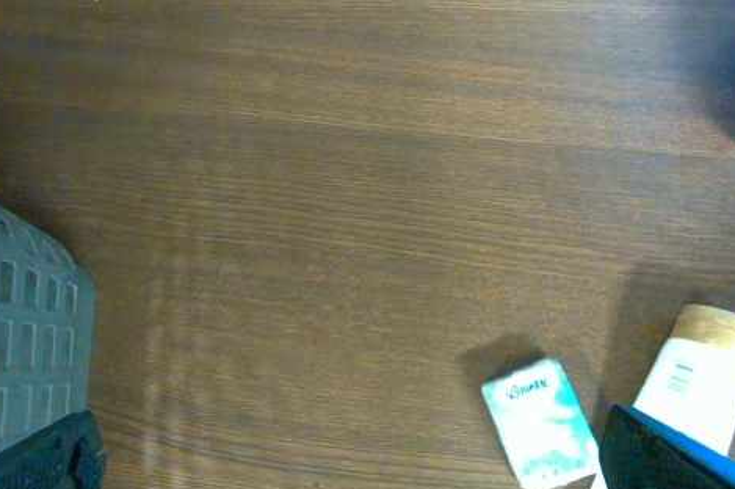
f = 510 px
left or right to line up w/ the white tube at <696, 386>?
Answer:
right
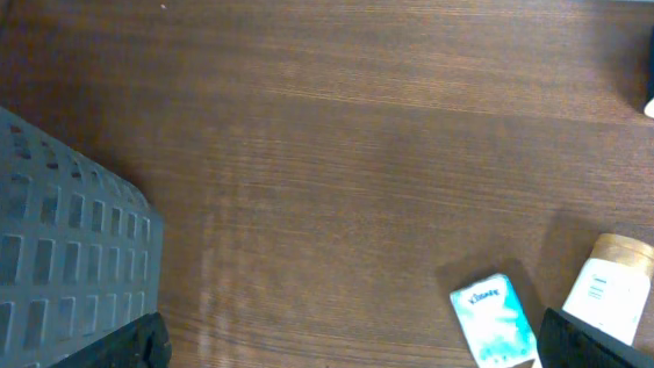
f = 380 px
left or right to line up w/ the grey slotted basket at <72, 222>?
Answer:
left
